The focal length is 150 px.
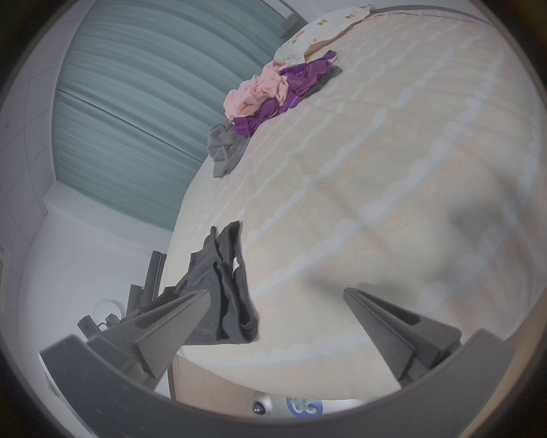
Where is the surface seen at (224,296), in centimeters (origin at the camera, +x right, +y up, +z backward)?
(-7.2, -11.6, -20.0)

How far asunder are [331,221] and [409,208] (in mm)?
66

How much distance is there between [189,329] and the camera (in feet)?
0.210

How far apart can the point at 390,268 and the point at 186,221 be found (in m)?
0.859

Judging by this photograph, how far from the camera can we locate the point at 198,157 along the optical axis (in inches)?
60.47

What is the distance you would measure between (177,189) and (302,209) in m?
2.144

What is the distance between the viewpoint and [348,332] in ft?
0.276

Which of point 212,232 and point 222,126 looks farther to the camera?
point 222,126

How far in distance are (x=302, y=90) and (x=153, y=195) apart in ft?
7.656

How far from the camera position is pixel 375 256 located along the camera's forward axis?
3.65 inches

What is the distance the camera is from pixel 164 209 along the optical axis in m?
1.992

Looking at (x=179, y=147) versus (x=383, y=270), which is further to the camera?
(x=179, y=147)

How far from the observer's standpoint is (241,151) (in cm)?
41.1

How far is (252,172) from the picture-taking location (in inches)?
11.95

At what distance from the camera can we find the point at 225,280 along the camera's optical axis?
8.17 inches

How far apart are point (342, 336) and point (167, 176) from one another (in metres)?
2.168

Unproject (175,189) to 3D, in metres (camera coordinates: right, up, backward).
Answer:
(-1.345, 0.413, -1.778)

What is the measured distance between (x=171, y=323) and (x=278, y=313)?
110 millimetres

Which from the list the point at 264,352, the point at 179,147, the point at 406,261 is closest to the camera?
the point at 406,261

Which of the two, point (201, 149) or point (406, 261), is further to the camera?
point (201, 149)

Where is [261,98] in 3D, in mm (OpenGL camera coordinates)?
(-30, 324, -328)

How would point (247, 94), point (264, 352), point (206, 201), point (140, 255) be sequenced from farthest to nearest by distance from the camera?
point (140, 255) > point (206, 201) > point (247, 94) > point (264, 352)

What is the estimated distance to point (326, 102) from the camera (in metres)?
0.203
